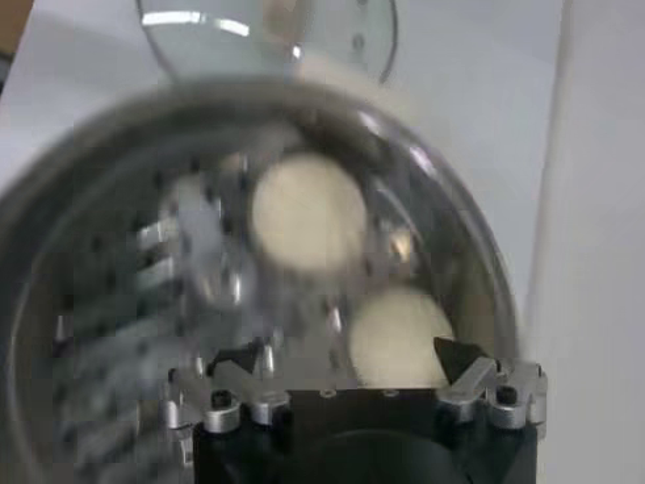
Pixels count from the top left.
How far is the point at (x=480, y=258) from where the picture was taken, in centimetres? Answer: 27.0 centimetres
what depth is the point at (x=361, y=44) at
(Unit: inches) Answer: 19.6 inches
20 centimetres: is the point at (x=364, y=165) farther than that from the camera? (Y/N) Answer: Y
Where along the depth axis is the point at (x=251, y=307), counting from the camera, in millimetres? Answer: 287 millimetres
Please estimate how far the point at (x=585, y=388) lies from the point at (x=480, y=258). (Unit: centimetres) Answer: 31.1 centimetres
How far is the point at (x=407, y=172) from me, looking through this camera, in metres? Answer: 0.271 metres
